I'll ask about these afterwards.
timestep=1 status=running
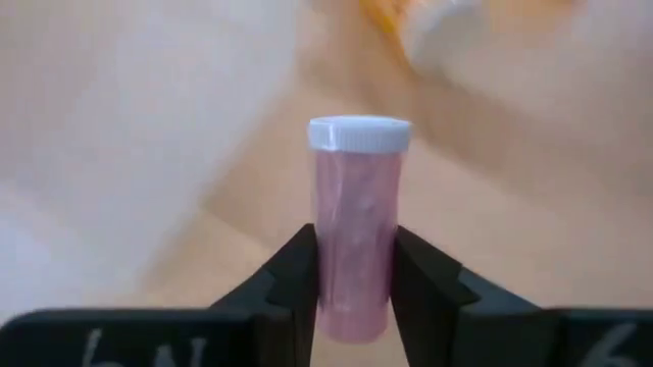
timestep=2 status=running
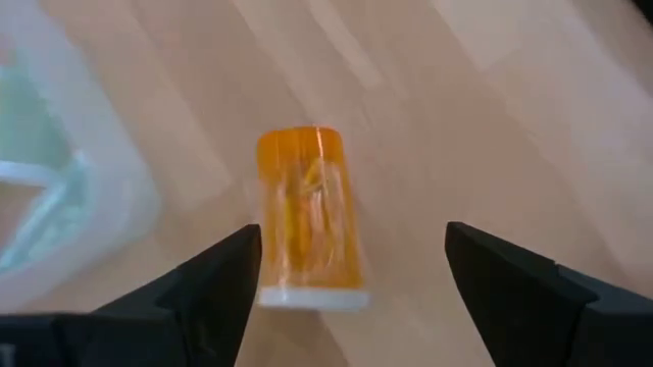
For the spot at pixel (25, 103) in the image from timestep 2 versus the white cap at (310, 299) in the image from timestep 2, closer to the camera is the white cap at (310, 299) in the image from timestep 2.
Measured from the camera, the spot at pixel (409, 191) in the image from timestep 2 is 17.0 cm away.
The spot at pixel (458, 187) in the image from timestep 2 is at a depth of 17.2 cm.
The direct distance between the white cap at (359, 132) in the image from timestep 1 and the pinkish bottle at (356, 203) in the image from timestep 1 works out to 1.9 cm.
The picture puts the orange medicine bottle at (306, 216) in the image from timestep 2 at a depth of 12.7 cm.
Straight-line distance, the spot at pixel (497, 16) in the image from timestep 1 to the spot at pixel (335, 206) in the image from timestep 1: 20.2 cm.
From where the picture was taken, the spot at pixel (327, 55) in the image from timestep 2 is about 17.6 cm away.
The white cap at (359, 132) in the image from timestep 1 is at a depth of 8.5 cm.
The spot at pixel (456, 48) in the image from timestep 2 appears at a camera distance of 18.2 cm.
